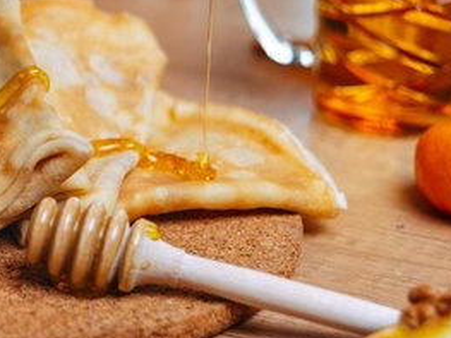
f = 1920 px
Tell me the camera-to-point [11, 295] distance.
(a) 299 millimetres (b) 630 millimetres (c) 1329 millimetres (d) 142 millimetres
(b) 630 millimetres
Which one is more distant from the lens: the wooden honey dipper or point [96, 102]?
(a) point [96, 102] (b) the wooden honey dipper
(a) point [96, 102]
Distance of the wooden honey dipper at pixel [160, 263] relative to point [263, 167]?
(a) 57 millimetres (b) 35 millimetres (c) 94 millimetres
(c) 94 millimetres
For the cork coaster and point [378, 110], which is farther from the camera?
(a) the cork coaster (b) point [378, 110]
(b) point [378, 110]
